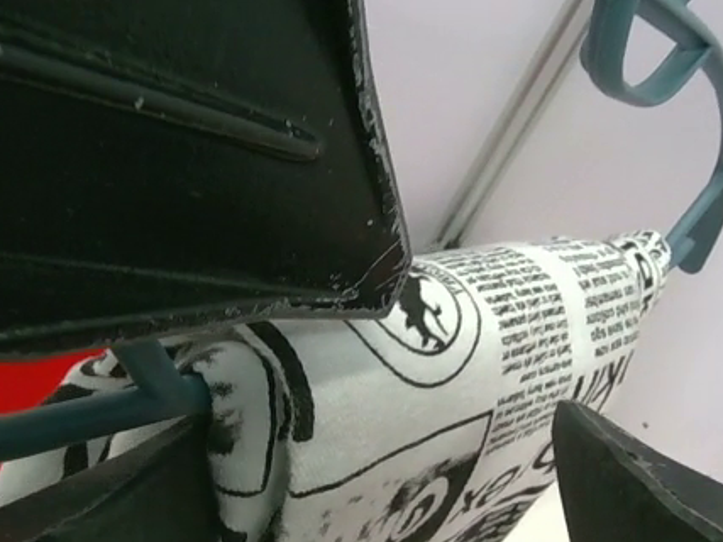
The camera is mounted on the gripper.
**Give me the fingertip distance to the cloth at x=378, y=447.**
Roughly 1.2 cm.

